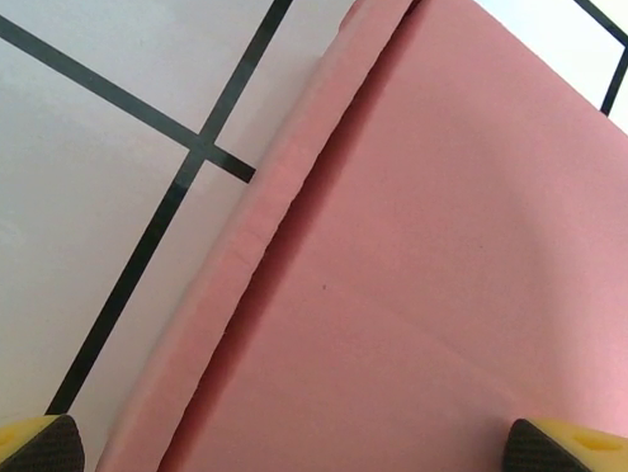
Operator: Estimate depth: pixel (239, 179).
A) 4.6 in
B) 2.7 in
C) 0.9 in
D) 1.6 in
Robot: A) 4.6 in
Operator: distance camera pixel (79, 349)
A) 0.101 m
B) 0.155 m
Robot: A) 0.101 m
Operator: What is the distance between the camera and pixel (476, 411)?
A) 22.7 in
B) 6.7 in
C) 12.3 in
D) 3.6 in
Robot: D) 3.6 in
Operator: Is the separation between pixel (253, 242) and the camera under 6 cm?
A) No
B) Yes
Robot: A) No
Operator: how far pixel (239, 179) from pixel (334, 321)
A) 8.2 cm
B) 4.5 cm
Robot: B) 4.5 cm
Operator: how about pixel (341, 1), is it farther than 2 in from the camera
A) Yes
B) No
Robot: A) Yes
